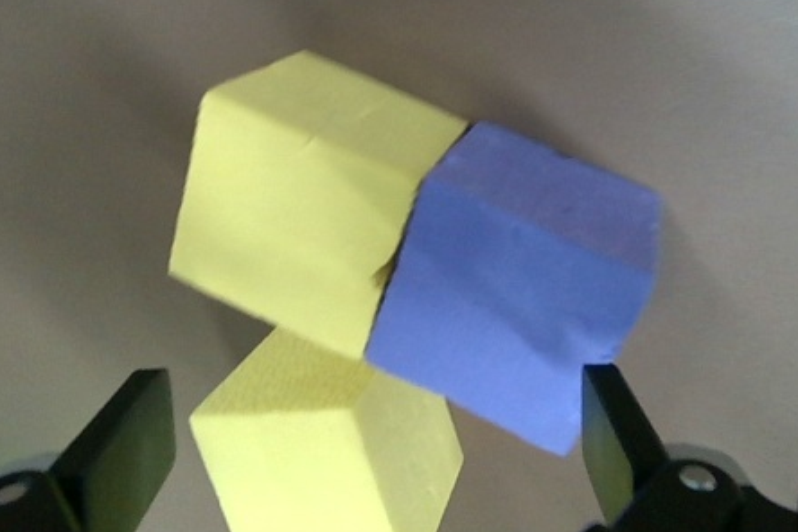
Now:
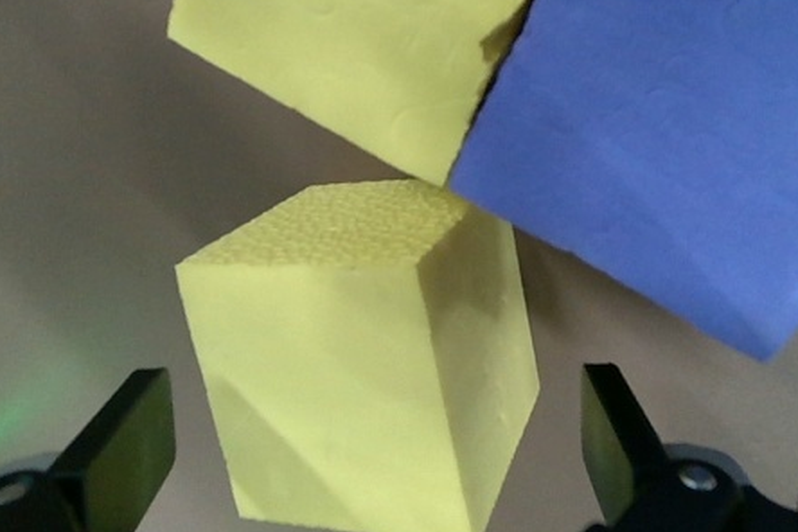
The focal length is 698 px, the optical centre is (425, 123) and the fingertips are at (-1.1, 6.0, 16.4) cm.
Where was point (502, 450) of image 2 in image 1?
[432, 512]
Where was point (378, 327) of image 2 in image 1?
[330, 449]
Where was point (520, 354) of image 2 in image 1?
[443, 439]
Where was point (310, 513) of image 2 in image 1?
out of view
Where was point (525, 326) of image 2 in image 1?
[447, 416]
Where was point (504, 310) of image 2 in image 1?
[426, 410]
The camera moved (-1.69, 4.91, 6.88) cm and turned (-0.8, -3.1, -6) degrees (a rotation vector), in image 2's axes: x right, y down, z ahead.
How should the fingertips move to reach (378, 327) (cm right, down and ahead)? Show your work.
Same point in image 1: (330, 449)
Lens distortion: small
Corrected for the turn = (330, 449) rotated by (0.8, 3.1, 6) degrees = (336, 425)
Disparity in y = 425 − 327 = 98 px
Pixels from centre = 425 − 123 = 302 px
Depth = (focal length × move down − pixels from centre × move ahead) / disparity = (698 × 4.91 − 302 × 6.88) / 98 = (3427.18 − 2077.76) / 98 = 1349.42 / 98 = 13.8 cm
Right of the camera = (x − centre x) × depth / focal length = (378 − 425) × 13.8 / 698 = -0.9 cm
Down from the camera = (y − centre y) × depth / focal length = (327 − 123) × 13.8 / 698 = 4.0 cm
Offset = (right, down, depth) − fingertips = (-0.9, 4.0, 13.8) − (-1.1, 6.0, 16.4) = (0.2, -2.0, -2.6) cm
Is that point where the fingertips would close? no
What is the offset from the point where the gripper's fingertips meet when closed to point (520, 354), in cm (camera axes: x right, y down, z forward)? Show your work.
Same point in image 1: (443, 439)
Lens distortion: small
Corrected for the turn = (443, 439) rotated by (0.8, 3.1, 6) degrees = (448, 430)
Disparity in y = 430 − 354 = 76 px
Pixels from centre = 430 − 123 = 307 px
Depth = (focal length × move down − pixels from centre × move ahead) / disparity = (698 × 4.91 − 307 × 6.88) / 76 = (3427.18 − 2112.16) / 76 = 1315.02 / 76 = 17.3 cm
Right of the camera = (x − centre x) × depth / focal length = (520 − 425) × 17.3 / 698 = 2.4 cm
Down from the camera = (y − centre y) × depth / focal length = (354 − 123) × 17.3 / 698 = 5.7 cm
Offset = (right, down, depth) − fingertips = (2.4, 5.7, 17.3) − (-1.1, 6.0, 16.4) = (3.5, -0.3, 0.9) cm
Is that point where the fingertips would close? maybe
